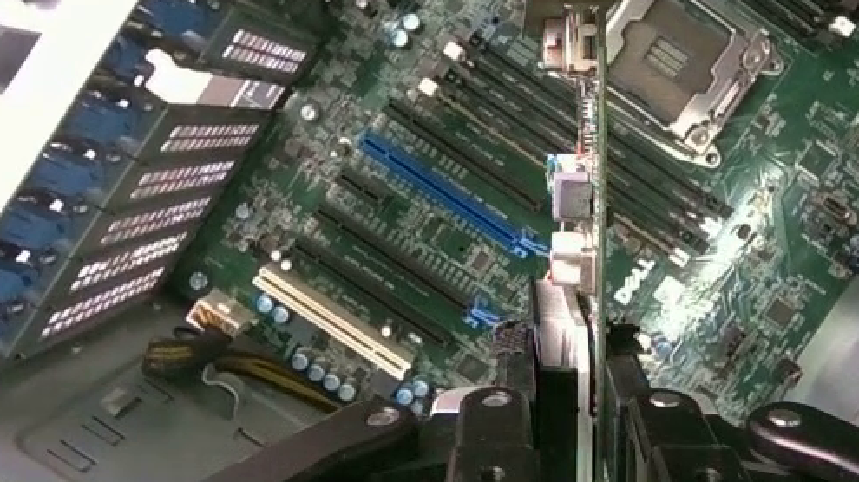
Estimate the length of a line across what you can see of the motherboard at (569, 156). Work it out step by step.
Physical span ≈ 29.1 cm
Edge pixels: (328, 5), (823, 316)
Span in the image = sqrt((823 - 328)^2 + (316 - 5)^2) = 585 px
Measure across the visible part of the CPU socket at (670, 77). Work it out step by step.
Physical span ≈ 7.4 cm
Edge pixels: (638, 127), (722, 1)
Span in the image = sqrt((722 - 638)^2 + (127 - 1)^2) = 151 px
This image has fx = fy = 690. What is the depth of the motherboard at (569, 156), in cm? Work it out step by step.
Depth = focal length * physical span / span in the image = 690 * 29.1 / 585 = 34.3 cm
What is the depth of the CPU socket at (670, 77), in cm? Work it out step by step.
Depth = focal length * physical span / span in the image = 690 * 7.4 / 151 = 33.8 cm
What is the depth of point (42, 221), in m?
0.215
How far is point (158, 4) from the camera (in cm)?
21.0
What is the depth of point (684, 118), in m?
0.335
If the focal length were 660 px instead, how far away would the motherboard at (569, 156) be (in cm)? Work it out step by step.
Depth = focal length * physical span / span in the image = 660 * 29.1 / 585 = 32.8 cm
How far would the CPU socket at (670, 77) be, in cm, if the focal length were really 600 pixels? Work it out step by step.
Depth = focal length * physical span / span in the image = 600 * 7.4 / 151 = 29.4 cm
